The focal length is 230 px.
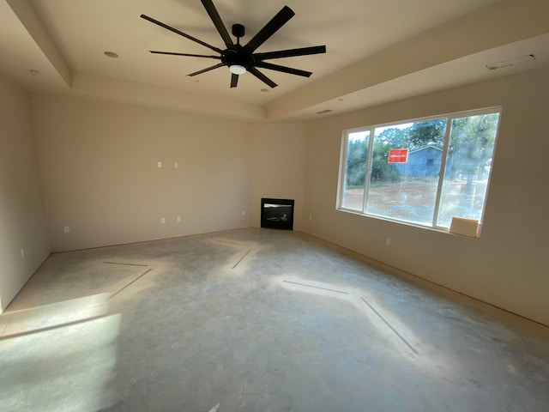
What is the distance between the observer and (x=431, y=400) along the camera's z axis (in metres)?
1.60

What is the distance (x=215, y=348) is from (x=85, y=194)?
395 cm

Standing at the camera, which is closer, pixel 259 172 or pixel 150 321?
pixel 150 321

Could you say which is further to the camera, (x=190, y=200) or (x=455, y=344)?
(x=190, y=200)

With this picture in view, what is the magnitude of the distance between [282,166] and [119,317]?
4.42 m

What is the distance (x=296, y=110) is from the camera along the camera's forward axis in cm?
438

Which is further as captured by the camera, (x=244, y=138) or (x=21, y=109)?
(x=244, y=138)

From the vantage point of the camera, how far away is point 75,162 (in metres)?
4.10

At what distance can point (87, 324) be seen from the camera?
228 cm

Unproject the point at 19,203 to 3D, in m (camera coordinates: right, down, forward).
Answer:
(-3.39, -0.03, 3.08)

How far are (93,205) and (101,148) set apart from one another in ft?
3.52

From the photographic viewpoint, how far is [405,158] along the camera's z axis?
3754 millimetres

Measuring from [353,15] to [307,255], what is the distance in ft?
11.1

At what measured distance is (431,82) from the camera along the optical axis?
2.85m

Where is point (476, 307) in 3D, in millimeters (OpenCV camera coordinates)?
(2377, 1196, 2732)

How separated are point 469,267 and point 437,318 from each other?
956mm

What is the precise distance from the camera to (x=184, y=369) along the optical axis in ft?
5.90

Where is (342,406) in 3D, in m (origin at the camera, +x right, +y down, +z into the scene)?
(0.45, 1.33, 1.54)

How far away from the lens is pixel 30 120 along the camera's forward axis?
3.65m

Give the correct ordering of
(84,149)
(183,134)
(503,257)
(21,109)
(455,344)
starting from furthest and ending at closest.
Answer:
(183,134) → (84,149) → (21,109) → (503,257) → (455,344)

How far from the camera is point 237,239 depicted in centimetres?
508

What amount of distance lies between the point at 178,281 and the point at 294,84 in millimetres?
3573

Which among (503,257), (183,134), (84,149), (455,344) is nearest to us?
(455,344)
